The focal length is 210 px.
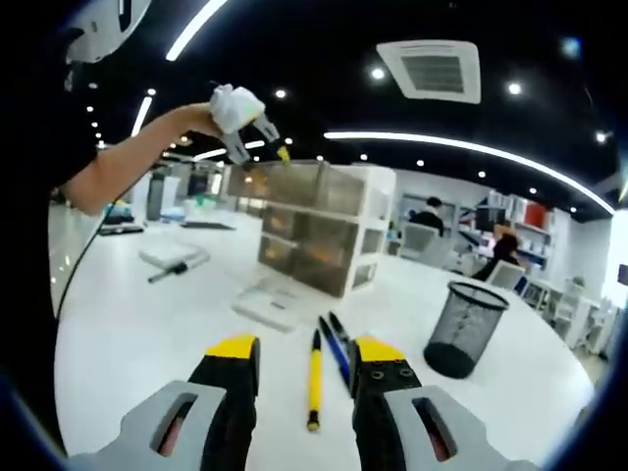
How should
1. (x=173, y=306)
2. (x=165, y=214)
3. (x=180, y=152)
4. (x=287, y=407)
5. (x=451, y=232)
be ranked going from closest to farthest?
(x=287, y=407) < (x=173, y=306) < (x=165, y=214) < (x=451, y=232) < (x=180, y=152)

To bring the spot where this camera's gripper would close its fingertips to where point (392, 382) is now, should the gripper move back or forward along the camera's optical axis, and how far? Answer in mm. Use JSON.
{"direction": "back", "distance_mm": 63}

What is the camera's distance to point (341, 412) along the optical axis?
122 mm

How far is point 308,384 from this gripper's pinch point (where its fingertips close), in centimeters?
7.4

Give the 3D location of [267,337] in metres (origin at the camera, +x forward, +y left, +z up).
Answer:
(0.214, 0.046, -0.106)

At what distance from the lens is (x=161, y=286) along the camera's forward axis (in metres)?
0.25

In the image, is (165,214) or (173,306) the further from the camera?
(165,214)

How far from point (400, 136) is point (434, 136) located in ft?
2.11

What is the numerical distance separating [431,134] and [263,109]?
13.130 ft

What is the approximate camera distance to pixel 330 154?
17.280ft

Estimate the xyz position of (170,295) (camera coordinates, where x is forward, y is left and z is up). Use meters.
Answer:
(0.238, 0.192, -0.074)

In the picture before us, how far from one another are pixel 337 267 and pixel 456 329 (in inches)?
8.50

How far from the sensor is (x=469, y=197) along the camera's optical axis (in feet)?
12.91

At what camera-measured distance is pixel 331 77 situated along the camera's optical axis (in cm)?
216.6

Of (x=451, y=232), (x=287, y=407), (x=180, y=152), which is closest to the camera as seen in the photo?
(x=287, y=407)

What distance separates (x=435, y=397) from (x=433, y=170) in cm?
570.9

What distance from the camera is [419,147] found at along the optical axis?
151.98 inches

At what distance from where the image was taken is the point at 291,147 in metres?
5.17

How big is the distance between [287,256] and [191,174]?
6.60 m

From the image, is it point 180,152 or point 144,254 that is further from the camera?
point 180,152

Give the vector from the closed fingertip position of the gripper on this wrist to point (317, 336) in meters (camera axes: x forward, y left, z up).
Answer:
(0.098, 0.001, -0.053)

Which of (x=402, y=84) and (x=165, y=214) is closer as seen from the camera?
(x=165, y=214)

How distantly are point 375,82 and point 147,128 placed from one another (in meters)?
2.95

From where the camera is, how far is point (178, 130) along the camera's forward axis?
0.837ft

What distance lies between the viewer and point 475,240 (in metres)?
3.68

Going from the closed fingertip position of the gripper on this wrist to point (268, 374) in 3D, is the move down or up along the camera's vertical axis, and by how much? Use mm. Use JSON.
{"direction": "down", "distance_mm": 61}

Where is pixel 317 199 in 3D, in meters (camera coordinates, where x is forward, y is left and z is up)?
(0.239, -0.011, 0.051)
